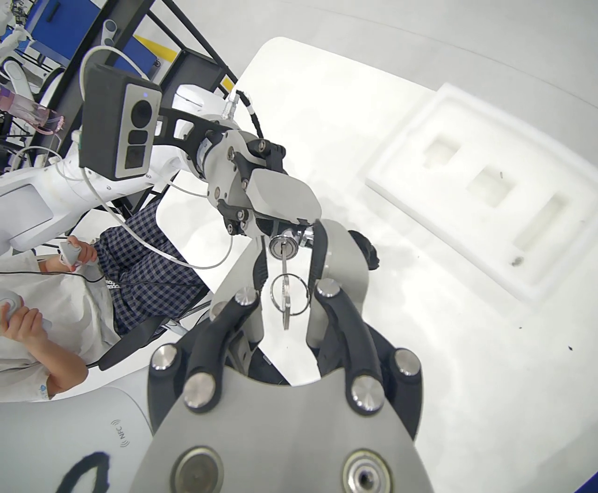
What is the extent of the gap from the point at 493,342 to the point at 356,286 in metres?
0.38

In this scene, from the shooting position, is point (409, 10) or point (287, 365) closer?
point (287, 365)

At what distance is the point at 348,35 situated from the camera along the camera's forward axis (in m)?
1.13

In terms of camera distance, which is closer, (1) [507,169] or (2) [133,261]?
(1) [507,169]

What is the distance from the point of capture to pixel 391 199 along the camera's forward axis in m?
0.38

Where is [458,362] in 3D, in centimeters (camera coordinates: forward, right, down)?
(33.5, 26.3, 19.3)

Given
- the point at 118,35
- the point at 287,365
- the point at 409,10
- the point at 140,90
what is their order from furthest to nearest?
1. the point at 409,10
2. the point at 118,35
3. the point at 287,365
4. the point at 140,90

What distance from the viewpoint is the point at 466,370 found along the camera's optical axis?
329mm

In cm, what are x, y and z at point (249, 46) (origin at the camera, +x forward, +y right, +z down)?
(137.6, -26.8, -124.5)

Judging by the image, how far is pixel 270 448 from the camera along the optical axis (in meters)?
0.05

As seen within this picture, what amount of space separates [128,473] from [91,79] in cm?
41.8

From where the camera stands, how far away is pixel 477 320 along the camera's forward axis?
0.33m

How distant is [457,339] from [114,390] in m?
0.55

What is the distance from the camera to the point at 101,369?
61.4cm

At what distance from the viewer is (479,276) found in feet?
1.11

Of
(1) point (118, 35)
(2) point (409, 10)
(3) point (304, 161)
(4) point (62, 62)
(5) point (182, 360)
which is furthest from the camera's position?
(4) point (62, 62)

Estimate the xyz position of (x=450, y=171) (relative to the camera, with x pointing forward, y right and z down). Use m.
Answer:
(0.343, 0.253, -0.110)

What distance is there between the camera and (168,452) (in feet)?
0.15

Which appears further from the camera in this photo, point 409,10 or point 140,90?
point 409,10

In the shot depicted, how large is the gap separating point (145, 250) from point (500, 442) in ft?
3.06

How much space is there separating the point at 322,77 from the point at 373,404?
590 millimetres

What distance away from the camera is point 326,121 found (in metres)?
0.47

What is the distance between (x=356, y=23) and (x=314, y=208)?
5.017 feet
